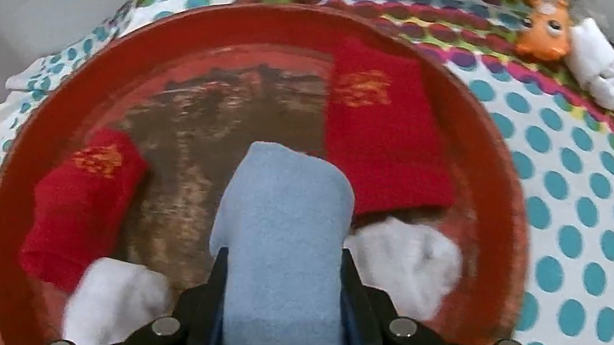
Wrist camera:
When the red tray and the red sock at <382, 136> are compared by distance to the camera, the closer is the red sock.
The real width of the red sock at <382, 136> is roughly 2.6 inches.
The distance between the lens and the white sock at <117, 298> is 5.5 inches.
